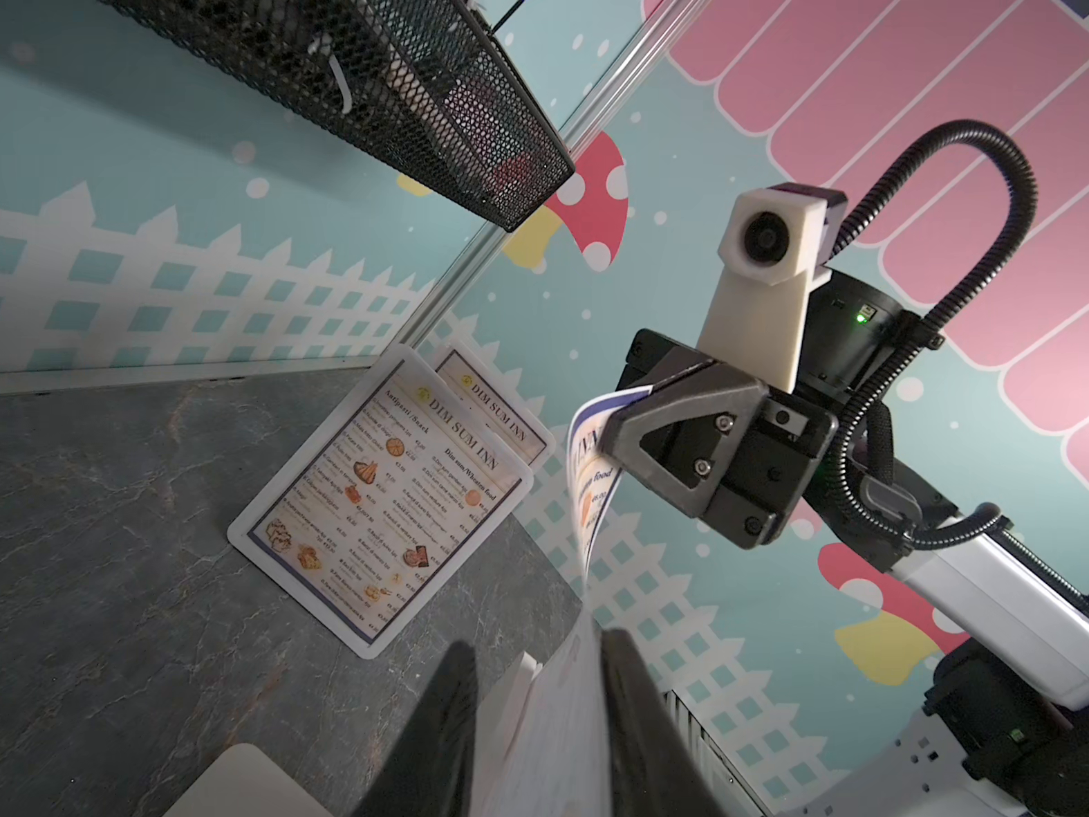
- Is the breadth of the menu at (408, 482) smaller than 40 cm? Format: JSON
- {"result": true}
